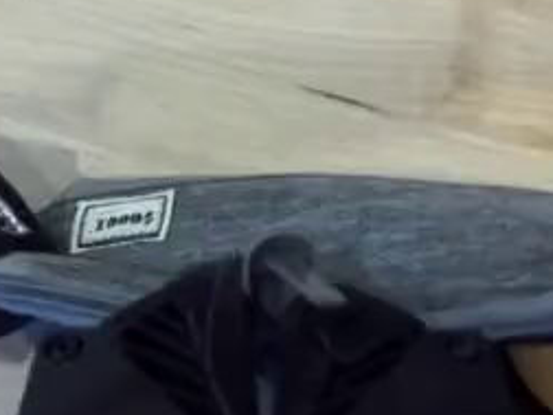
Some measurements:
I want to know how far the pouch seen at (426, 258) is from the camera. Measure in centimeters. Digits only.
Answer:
22.3
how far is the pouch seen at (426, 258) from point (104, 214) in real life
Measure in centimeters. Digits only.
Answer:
11.3
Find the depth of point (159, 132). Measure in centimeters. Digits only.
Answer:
31.8
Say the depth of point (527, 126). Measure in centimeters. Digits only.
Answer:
28.0
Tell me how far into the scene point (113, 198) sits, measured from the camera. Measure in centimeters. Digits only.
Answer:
27.7
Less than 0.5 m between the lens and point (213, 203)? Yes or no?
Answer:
Yes
